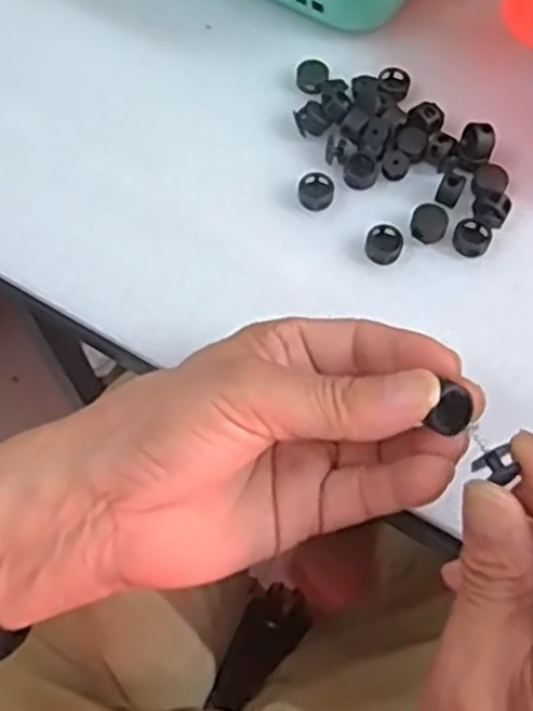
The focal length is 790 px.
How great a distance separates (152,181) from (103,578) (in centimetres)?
19.0

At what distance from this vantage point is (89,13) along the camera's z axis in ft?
1.376

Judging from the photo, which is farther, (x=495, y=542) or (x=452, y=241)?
(x=452, y=241)

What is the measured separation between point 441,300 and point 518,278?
3.8cm

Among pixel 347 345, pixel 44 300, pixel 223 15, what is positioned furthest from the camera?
pixel 223 15

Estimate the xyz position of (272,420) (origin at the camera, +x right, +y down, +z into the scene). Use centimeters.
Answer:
(0.2, 1.9, 25.7)

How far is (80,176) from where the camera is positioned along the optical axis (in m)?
0.385

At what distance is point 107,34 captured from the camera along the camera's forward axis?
0.413 m

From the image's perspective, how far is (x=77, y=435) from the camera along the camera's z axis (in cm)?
27.0

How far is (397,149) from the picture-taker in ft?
1.239

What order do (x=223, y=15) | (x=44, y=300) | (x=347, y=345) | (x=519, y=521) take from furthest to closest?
(x=223, y=15) > (x=44, y=300) > (x=347, y=345) > (x=519, y=521)

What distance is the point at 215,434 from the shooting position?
257 millimetres

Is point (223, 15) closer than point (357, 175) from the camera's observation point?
No

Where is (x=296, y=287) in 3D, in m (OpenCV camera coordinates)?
(0.014, -0.032, 0.362)

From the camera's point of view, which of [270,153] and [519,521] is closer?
[519,521]

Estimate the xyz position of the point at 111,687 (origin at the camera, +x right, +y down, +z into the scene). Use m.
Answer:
(-0.079, 0.168, 0.452)

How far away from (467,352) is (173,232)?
0.147 m

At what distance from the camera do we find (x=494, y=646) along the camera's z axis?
0.787ft

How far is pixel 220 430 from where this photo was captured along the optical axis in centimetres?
25.6

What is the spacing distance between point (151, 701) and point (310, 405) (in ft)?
0.964

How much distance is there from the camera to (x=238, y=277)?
36.2 centimetres

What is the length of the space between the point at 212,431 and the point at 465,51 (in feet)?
0.922

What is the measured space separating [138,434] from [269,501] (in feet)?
0.189
